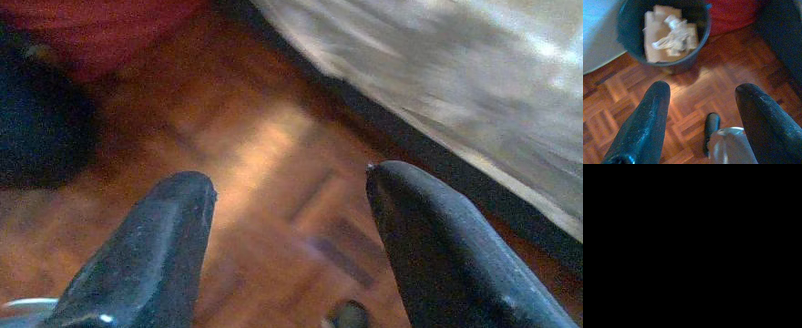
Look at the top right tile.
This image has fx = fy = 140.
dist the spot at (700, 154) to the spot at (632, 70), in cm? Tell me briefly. Taking depth into account, the spot at (700, 154) and the spot at (632, 70) are 54.0 cm apart.
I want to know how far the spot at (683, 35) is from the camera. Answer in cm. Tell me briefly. The estimated depth of the spot at (683, 35) from the camera is 55.6 cm.
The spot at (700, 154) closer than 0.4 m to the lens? no
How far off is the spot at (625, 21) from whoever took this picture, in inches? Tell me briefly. Relative to the camera, the spot at (625, 21) sits at a depth of 19.3 in.
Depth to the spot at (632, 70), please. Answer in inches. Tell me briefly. The spot at (632, 70) has a depth from the camera of 28.5 in.
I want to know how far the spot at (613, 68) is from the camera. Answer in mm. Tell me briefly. The spot at (613, 68) lies at roughly 733 mm from the camera.
